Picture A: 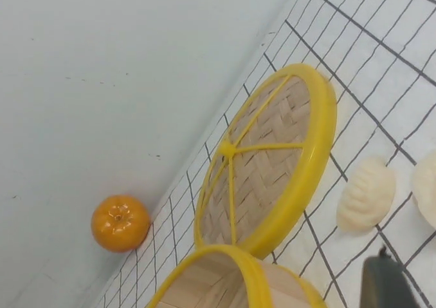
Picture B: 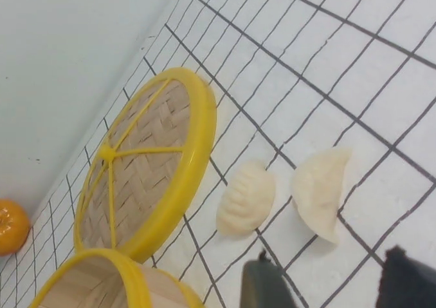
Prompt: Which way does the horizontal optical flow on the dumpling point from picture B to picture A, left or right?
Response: Right.

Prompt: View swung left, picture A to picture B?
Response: No.

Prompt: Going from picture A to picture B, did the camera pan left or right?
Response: Right.

